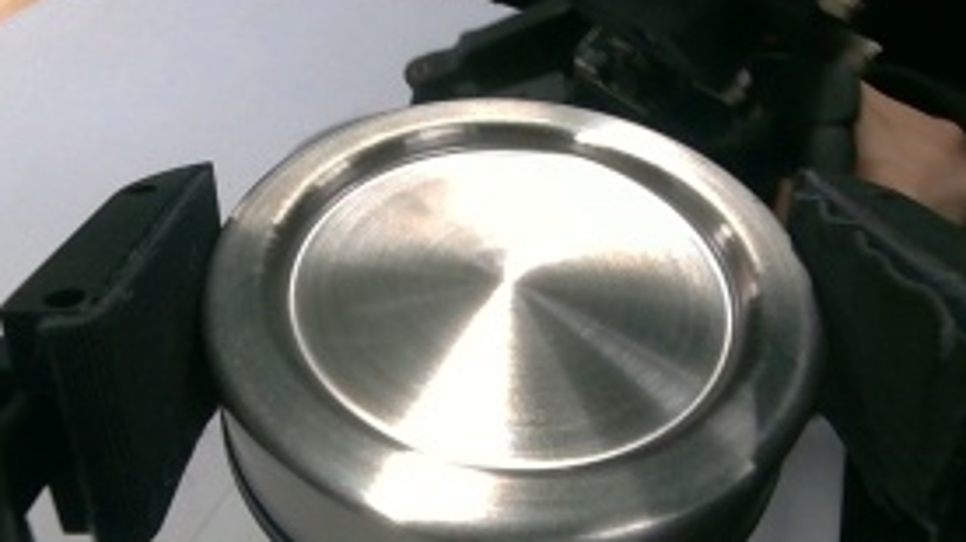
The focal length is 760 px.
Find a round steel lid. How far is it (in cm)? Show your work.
Position in the image: (512, 347)
Endpoints: (215, 372), (813, 372)
Size in the image = 813 − 215 = 598 px
Actual size ≈ 6.8 cm
Distance from the camera = focal length × actual size / size in the image = 760 × 6.8 / 598 = 8.6 cm
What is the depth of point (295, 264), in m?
0.10
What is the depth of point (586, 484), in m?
0.08
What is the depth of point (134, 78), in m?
0.42
